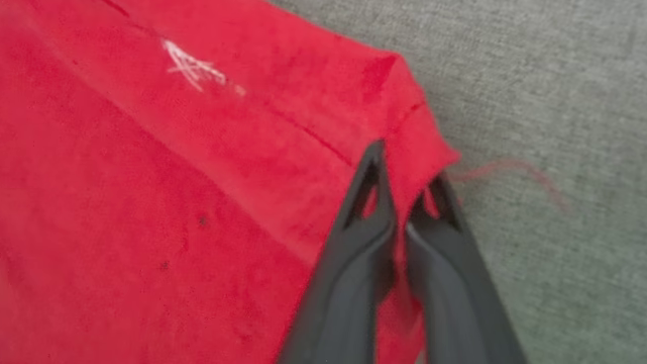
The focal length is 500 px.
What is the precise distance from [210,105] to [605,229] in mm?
120

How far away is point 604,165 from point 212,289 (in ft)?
0.39

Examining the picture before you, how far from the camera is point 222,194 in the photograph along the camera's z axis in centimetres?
16.0

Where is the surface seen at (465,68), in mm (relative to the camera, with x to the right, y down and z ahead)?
(42, -33, 138)

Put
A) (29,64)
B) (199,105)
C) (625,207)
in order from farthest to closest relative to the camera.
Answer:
(29,64) > (199,105) > (625,207)

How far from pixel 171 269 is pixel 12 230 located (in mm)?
64

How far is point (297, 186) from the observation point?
0.14m

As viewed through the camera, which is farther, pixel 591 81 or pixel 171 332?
pixel 171 332

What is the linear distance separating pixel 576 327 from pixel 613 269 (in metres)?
0.02

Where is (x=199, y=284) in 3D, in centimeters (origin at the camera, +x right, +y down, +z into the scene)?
(-3.7, 3.1, 16.1)

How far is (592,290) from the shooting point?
125mm

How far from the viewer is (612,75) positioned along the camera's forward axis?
0.13 meters

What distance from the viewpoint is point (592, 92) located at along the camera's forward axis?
5.00 inches

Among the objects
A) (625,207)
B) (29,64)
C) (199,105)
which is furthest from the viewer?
(29,64)

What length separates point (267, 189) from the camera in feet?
0.49

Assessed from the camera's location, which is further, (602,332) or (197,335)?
(197,335)

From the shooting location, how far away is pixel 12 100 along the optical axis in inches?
7.55

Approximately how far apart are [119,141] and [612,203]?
155mm

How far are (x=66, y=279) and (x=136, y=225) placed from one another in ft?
0.10

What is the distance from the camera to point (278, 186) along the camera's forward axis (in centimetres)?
14.8

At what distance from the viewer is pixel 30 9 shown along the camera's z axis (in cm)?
18.9

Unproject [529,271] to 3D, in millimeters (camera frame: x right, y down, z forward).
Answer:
(56, 24, 130)

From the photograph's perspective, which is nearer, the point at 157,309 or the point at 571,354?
the point at 571,354
